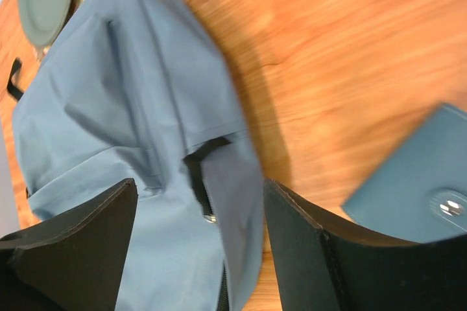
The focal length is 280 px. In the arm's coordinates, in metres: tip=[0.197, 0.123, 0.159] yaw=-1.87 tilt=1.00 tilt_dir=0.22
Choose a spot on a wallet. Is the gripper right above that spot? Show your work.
Wallet: at (413, 203)
Going straight down, the gripper lands at: (291, 164)
Error right in the picture ≈ 0.096 m
Error up in the picture ≈ -0.022 m
Picture right, in the arm's axes = (cos(yaw), sin(yaw)) = (cos(-1.87), sin(-1.87)) = (-0.295, -0.956)
Picture up, in the arm's axes = (-sin(yaw), cos(yaw)) = (0.956, -0.295)
Move = error right · picture right + error up · picture up = 0.096 · (-0.295, -0.956) + (-0.022) · (0.956, -0.295) = (-0.049, -0.085) m
Target = tip + move = (0.197, 0.123) + (-0.049, -0.085) = (0.148, 0.038) m
Length of the move = √((-0.049)² + (-0.085)²) = 0.098 m
Lined up (within 0.02 m)? 0.098 ≥ 0.02, so no
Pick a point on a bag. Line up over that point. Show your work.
Bag: at (128, 113)
Going straight down, the gripper lands at: (291, 164)
Error right in the picture ≈ -0.123 m
Error up in the picture ≈ 0.050 m
Picture right, in the arm's axes = (cos(yaw), sin(yaw)) = (cos(-1.87), sin(-1.87)) = (-0.295, -0.956)
Picture up, in the arm's axes = (-sin(yaw), cos(yaw)) = (0.956, -0.295)
Move = error right · picture right + error up · picture up = -0.123 · (-0.295, -0.956) + 0.050 · (0.956, -0.295) = (0.084, 0.103) m
Target = tip + move = (0.197, 0.123) + (0.084, 0.103) = (0.281, 0.226) m
Length of the move = √(0.084² + 0.103²) = 0.133 m
Already lined up (within 0.02 m)? 0.133 ≥ 0.02, so no
